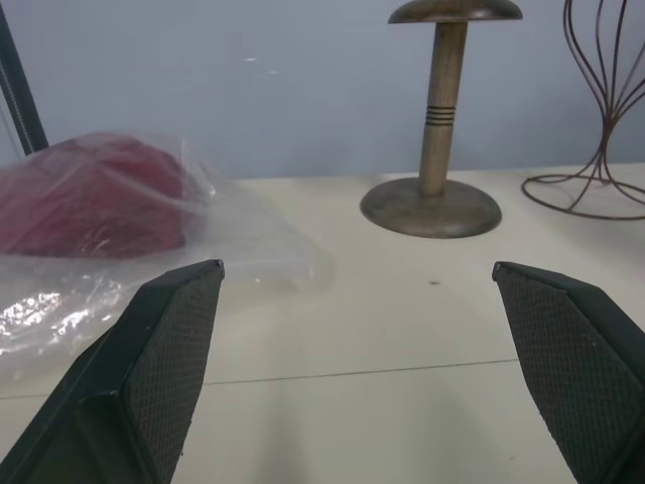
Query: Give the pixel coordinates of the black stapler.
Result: Black stapler not visible.
Query: Can you tell how far the wooden stand is from the camera, in inches?
Result: Approx. 18.6 inches.
